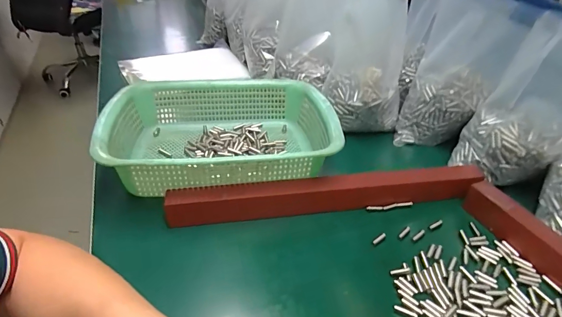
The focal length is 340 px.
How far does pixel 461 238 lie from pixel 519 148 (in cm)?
14.0

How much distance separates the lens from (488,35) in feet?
1.486

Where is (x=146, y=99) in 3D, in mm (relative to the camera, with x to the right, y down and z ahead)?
(-203, -89, 510)

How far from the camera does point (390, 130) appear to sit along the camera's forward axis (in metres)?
0.584

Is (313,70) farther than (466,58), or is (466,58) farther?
(313,70)

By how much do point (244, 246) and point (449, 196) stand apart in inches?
10.90

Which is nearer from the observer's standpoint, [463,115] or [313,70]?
[463,115]

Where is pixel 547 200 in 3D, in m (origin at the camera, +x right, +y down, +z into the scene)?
(0.316, 0.050, 0.401)

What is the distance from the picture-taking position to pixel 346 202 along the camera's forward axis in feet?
1.393

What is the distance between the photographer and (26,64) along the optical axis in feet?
7.091

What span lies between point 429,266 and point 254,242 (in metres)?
0.192

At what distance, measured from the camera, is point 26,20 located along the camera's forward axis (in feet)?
6.372

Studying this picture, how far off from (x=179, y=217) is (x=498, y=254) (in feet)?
1.184

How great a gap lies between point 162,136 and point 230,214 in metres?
0.202

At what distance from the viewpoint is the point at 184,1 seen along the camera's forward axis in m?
1.426

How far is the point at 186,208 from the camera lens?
14.94 inches

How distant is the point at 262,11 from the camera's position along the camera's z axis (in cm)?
69.5

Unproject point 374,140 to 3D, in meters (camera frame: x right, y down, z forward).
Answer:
(0.161, -0.031, 0.582)

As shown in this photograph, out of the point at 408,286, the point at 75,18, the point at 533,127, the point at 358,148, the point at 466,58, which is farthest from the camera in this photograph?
the point at 75,18

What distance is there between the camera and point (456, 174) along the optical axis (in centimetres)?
44.3

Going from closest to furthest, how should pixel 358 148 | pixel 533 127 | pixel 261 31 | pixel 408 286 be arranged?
pixel 408 286
pixel 533 127
pixel 358 148
pixel 261 31

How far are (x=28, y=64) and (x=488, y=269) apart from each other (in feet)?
8.777

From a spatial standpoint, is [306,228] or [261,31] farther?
[261,31]
